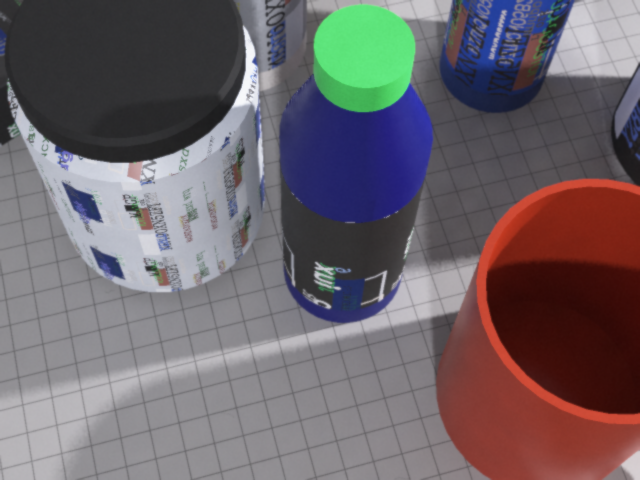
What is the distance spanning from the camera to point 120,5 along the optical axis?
0.358 metres

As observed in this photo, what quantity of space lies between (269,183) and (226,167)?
0.098 metres

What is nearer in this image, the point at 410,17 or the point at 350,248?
the point at 350,248

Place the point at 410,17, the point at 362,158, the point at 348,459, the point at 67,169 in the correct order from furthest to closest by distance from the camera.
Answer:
the point at 410,17
the point at 348,459
the point at 67,169
the point at 362,158

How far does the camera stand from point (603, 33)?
51.0 centimetres

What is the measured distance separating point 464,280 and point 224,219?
0.375 ft

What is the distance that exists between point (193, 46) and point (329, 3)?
0.178m

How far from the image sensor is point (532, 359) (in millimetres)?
432

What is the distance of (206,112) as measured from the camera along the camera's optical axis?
342 millimetres

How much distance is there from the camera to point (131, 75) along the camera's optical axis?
1.134ft

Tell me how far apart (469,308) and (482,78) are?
0.155 meters

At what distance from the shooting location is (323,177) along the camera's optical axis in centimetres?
33.6

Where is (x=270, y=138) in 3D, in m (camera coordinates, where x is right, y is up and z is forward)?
(-0.023, 0.047, 0.480)

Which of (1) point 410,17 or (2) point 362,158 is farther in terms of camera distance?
(1) point 410,17

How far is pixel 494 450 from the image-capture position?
15.11 inches

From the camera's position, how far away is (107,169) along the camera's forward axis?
1.146 ft

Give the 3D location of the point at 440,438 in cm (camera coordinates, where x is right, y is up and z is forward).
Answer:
(4.9, -8.1, 42.1)

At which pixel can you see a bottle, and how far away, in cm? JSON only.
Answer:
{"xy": [352, 166], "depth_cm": 32.9}
